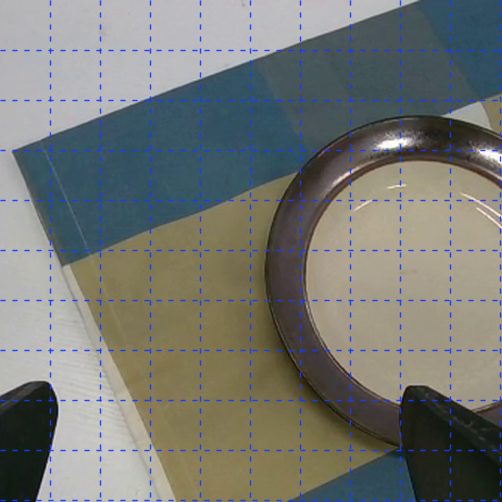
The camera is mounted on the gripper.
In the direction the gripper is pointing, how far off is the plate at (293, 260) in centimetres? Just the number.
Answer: 18.6
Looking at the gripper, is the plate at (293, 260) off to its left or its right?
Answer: right
